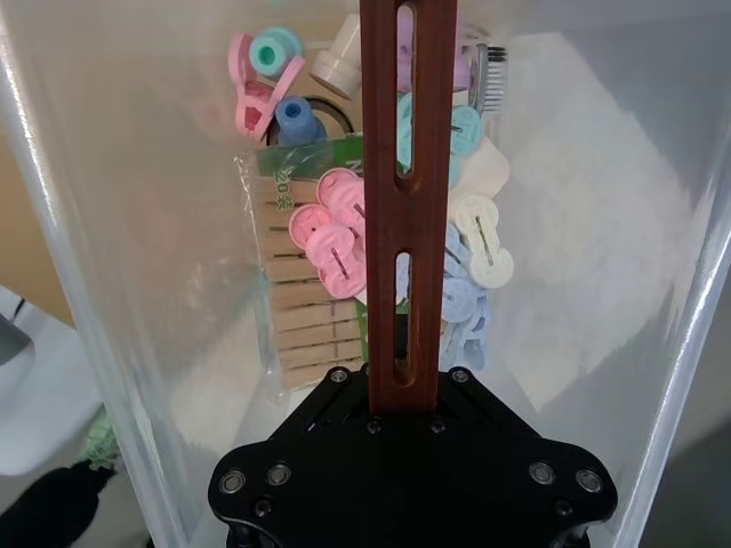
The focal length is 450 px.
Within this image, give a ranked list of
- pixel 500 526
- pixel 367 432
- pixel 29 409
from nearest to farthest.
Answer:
pixel 500 526 → pixel 367 432 → pixel 29 409

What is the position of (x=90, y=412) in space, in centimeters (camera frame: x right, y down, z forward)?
(-32.6, 16.5, 53.1)

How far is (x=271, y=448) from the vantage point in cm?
11.7

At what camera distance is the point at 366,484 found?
4.22 inches

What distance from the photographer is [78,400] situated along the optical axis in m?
0.527

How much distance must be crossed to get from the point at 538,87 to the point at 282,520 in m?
0.352

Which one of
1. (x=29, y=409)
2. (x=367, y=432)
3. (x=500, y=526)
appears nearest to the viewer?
(x=500, y=526)

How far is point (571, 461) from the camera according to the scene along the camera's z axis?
0.367 ft

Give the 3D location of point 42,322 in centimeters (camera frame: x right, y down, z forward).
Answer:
(-35.3, 5.3, 48.9)

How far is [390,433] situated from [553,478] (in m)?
0.042

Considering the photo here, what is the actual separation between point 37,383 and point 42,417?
0.048m

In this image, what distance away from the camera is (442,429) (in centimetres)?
12.3

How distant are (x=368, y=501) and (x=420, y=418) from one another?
0.031 metres

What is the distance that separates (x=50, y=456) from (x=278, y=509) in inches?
23.38

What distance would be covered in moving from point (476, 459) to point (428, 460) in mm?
12

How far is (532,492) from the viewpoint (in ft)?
0.343

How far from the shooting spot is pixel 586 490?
0.105 meters

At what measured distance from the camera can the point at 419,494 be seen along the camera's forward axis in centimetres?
10.4

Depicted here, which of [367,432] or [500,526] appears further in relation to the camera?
[367,432]

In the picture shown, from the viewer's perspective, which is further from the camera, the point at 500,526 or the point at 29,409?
the point at 29,409

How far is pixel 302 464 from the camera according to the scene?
0.113 m

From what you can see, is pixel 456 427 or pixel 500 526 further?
pixel 456 427

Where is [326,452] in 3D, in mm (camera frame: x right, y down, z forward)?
(-10, 46, 116)
